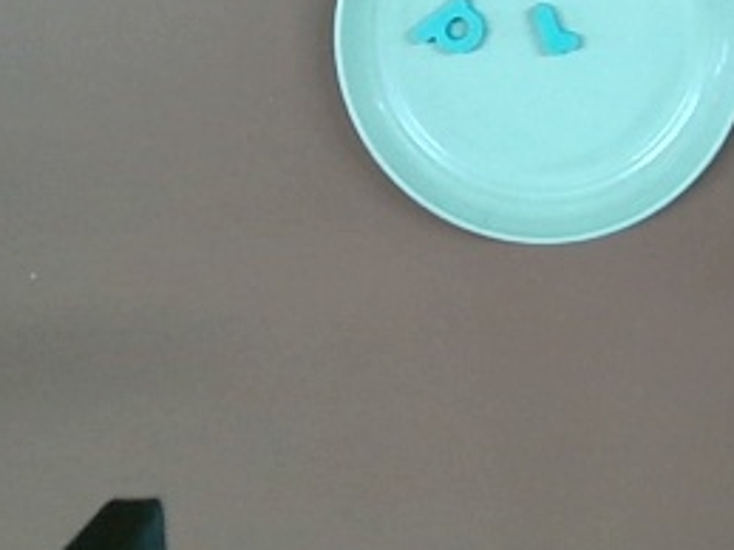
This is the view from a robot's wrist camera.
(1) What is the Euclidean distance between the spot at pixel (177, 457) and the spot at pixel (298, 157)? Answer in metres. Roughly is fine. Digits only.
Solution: 0.19
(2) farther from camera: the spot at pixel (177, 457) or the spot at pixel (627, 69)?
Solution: spot at pixel (177, 457)
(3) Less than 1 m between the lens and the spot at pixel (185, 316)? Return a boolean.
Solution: true
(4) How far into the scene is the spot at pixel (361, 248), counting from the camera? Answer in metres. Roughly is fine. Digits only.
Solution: 0.58
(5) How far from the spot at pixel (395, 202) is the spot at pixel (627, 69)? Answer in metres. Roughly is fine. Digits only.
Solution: 0.14
